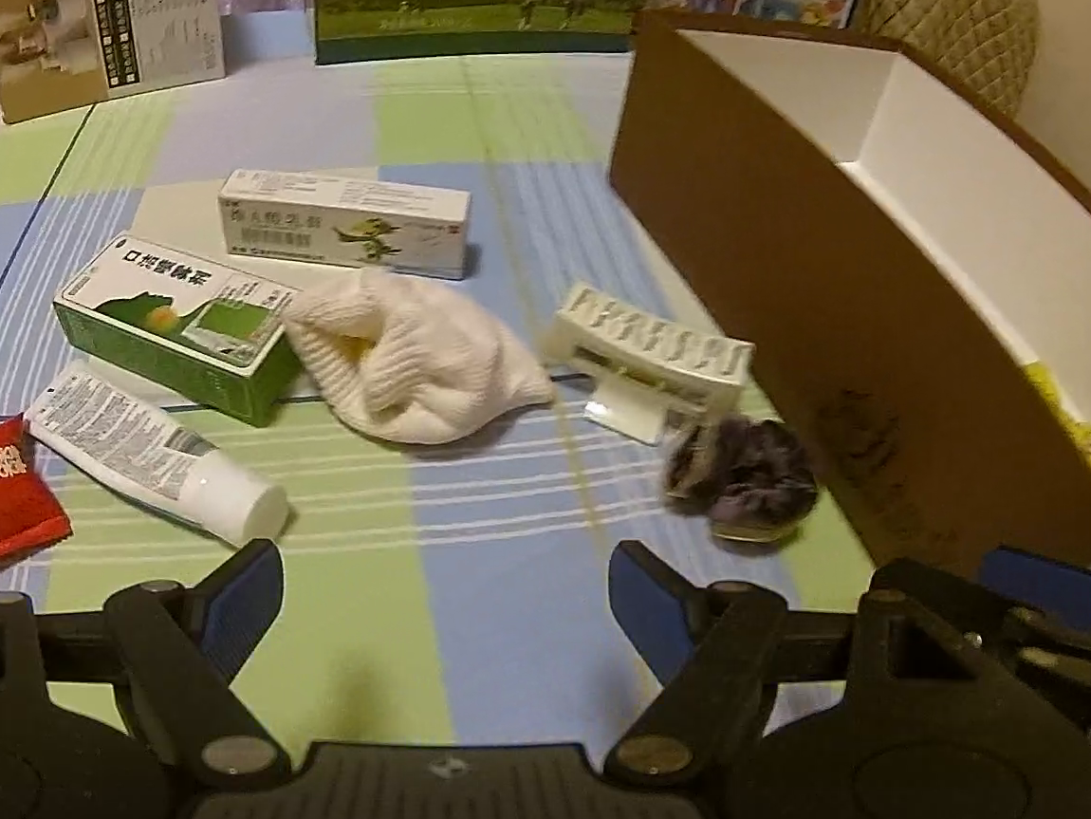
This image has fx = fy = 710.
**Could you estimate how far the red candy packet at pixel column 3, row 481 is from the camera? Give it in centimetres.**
About 23.9 centimetres

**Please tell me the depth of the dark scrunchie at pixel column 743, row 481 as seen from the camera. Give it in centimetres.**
About 26.4 centimetres

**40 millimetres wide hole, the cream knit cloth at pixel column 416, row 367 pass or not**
Nope

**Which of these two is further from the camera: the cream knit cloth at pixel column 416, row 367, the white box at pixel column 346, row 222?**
The white box

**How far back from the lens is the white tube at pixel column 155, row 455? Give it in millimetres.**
About 259 millimetres

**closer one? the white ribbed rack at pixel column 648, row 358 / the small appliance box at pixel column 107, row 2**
The white ribbed rack

